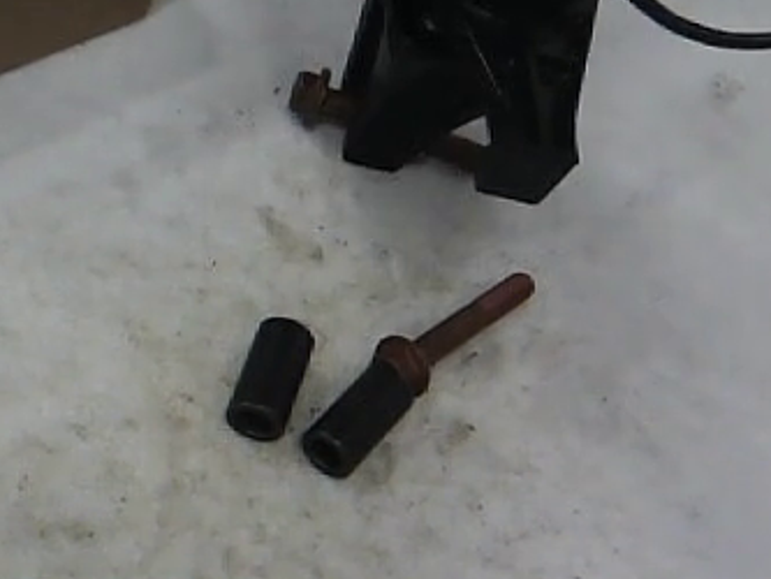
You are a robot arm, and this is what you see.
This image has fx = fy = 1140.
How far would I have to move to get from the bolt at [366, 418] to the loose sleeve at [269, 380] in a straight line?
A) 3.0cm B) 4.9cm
A

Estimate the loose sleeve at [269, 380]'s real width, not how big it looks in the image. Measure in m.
0.018m

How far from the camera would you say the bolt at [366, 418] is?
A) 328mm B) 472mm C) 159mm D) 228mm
A

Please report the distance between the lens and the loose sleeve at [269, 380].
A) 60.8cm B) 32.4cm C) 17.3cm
B

